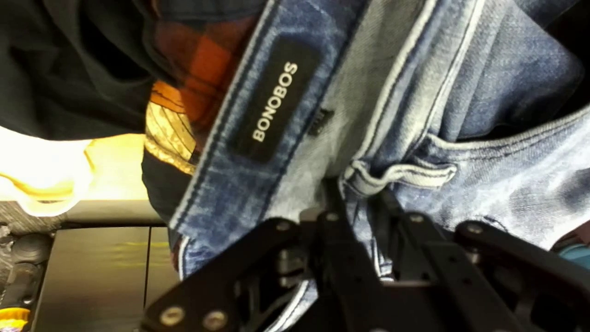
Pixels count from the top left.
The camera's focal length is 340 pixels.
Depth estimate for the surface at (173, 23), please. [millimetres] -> The camera is 133 millimetres from the surface at (173, 23).
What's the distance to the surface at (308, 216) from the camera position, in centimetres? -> 14 centimetres.
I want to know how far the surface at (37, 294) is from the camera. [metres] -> 1.80 metres from the camera.
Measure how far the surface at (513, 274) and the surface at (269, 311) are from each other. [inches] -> Close to 3 inches.
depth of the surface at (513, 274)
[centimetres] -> Approximately 11 centimetres.
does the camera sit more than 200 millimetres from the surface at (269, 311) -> Nope
